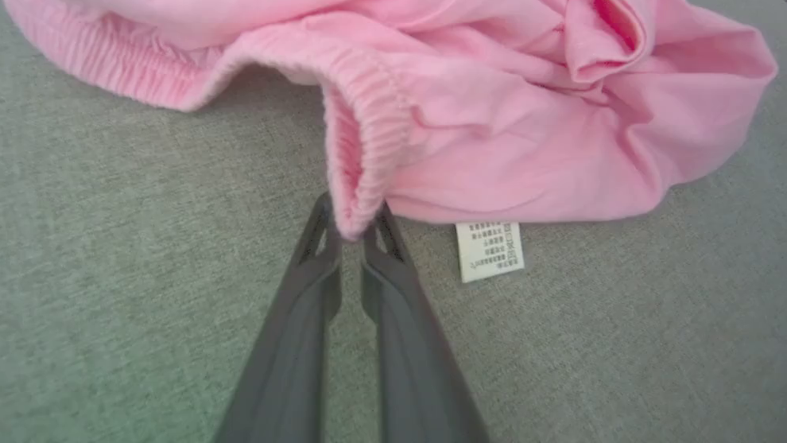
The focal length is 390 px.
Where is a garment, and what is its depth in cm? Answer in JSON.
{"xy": [463, 14], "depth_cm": 12.6}
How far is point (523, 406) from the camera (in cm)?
12.0
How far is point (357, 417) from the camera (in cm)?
10.8
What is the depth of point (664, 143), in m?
0.150
